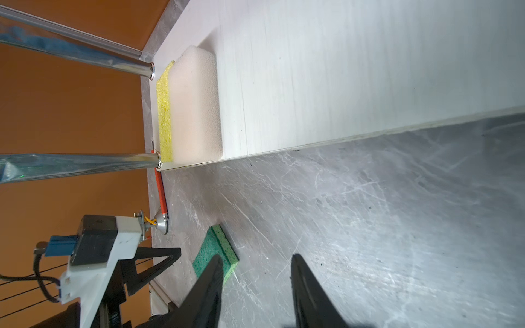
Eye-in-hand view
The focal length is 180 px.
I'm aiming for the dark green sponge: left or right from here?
left

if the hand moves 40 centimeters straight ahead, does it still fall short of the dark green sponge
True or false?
false

